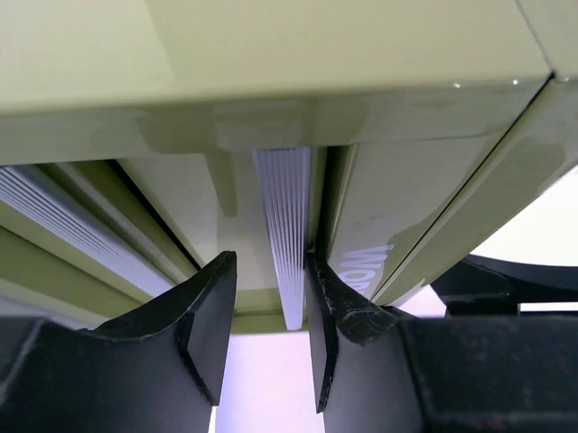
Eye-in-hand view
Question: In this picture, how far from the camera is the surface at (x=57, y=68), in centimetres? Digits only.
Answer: 6.1

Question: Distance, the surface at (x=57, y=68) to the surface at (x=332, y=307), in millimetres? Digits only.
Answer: 78

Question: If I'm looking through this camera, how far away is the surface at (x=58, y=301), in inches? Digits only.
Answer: 6.6

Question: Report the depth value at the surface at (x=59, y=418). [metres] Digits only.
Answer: 0.046

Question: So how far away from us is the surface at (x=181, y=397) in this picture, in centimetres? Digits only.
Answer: 8.7

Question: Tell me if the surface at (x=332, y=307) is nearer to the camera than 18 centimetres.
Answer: yes

